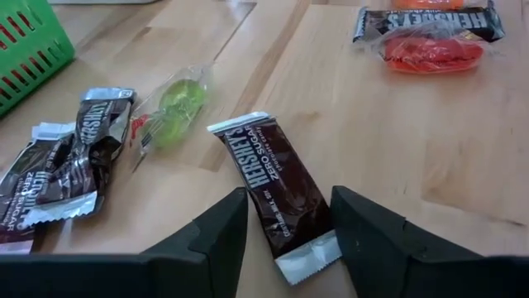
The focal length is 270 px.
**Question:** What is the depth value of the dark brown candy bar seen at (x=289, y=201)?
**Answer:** approx. 10.2 cm

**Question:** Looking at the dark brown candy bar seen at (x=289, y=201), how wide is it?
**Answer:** approx. 2.5 cm

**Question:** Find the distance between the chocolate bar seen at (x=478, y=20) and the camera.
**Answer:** approx. 14.1 cm

